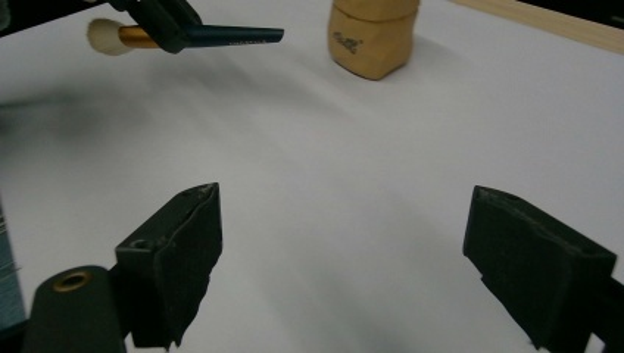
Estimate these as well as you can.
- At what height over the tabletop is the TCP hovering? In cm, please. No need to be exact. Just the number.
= 10
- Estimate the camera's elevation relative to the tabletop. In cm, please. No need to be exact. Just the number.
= 19
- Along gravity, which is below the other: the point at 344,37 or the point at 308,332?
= point at 308,332
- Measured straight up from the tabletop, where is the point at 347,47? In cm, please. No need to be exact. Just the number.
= 3
